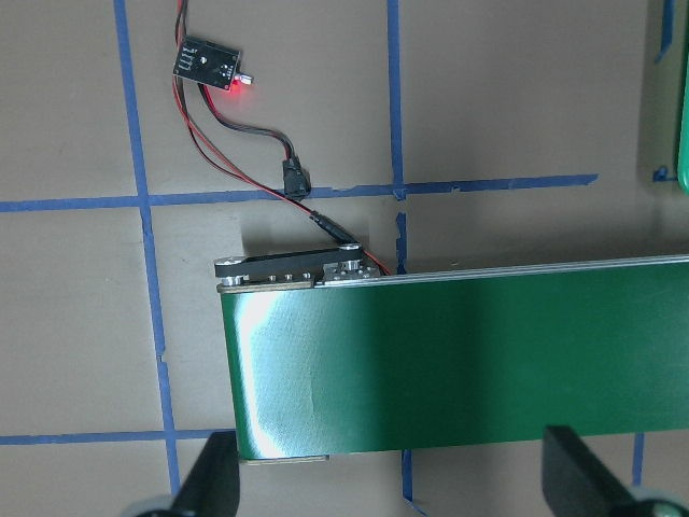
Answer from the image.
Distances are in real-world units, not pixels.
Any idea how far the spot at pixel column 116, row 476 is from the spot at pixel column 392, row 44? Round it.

around 20 inches

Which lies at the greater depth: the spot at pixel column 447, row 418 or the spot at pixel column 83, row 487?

the spot at pixel column 83, row 487

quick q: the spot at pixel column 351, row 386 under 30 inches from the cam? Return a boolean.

true

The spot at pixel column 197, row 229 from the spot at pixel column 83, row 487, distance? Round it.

around 12 inches

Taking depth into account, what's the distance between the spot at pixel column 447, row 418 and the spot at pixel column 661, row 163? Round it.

around 12 inches

